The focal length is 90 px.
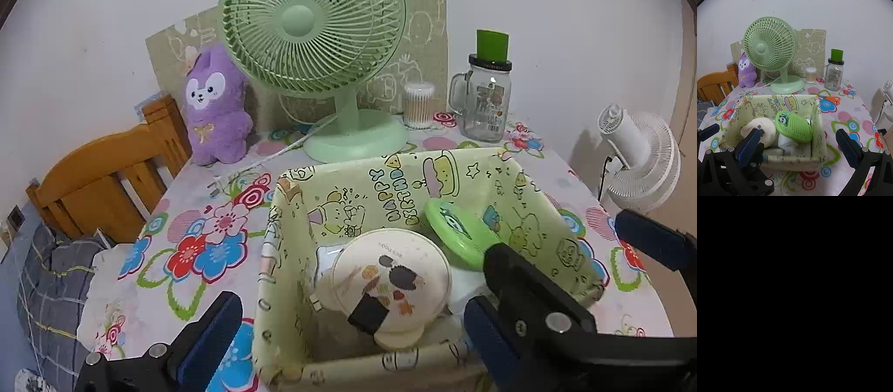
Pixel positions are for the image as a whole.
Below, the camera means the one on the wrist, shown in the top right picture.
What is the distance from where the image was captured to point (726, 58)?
496 mm

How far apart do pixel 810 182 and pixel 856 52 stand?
0.606 m

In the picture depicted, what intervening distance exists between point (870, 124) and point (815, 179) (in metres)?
0.252

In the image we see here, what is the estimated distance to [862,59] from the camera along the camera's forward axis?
40.9cm

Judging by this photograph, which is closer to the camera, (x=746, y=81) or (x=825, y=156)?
(x=825, y=156)

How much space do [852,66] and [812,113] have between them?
441 mm

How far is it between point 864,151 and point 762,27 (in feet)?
1.178

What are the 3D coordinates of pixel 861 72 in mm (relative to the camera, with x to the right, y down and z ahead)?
(419, -165, 460)

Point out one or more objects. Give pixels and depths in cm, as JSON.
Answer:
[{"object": "green speaker", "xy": [793, 126], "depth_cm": 18.7}, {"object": "fabric bin", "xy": [818, 120], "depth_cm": 15.8}]

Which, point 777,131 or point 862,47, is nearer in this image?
point 777,131

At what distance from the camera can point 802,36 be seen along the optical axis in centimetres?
40.3

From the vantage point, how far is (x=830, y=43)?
1.327 feet

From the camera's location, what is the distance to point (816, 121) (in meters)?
0.168

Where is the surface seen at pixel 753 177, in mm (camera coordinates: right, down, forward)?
(-42, 77, 59)

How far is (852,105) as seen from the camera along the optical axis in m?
0.317

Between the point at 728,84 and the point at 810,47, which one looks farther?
the point at 728,84

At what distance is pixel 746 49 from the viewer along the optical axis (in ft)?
0.963

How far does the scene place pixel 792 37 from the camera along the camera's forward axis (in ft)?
0.796
